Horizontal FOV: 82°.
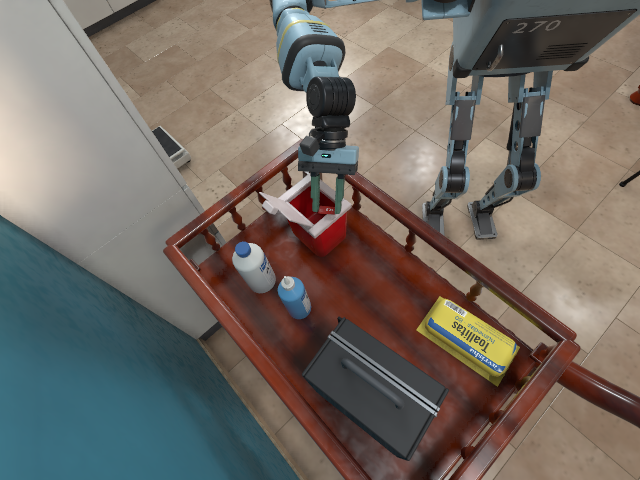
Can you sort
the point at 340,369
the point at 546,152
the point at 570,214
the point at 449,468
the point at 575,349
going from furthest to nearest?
the point at 546,152
the point at 570,214
the point at 449,468
the point at 575,349
the point at 340,369

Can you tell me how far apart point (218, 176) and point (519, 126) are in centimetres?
145.0

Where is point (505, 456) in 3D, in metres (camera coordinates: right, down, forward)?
(0.634, 0.740, 1.263)

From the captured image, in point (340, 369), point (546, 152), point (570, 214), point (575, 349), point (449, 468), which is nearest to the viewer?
point (340, 369)

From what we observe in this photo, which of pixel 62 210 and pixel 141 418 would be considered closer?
pixel 141 418

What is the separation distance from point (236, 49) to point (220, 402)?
2.353 metres

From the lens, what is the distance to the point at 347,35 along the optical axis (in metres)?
2.510

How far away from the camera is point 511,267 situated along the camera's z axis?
158.8cm

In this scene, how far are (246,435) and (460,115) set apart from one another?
1.176m

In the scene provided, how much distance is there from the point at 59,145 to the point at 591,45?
1.198 meters

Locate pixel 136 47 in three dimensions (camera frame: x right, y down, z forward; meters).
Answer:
(-1.346, -1.412, 2.709)

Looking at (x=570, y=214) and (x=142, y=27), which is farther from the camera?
(x=142, y=27)

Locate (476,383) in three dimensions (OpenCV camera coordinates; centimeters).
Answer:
(32.0, 29.4, 75.6)

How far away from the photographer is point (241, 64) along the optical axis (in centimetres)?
247.8

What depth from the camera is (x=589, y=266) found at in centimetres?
155.4

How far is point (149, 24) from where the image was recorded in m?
2.843

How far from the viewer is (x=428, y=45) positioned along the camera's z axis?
2.368 meters

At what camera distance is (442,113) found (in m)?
2.067

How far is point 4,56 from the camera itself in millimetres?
553

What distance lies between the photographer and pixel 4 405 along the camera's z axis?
35.2 cm

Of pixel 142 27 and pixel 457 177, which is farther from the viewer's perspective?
pixel 142 27

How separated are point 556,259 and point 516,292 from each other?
3.577 feet

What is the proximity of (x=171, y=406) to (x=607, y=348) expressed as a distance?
5.029ft
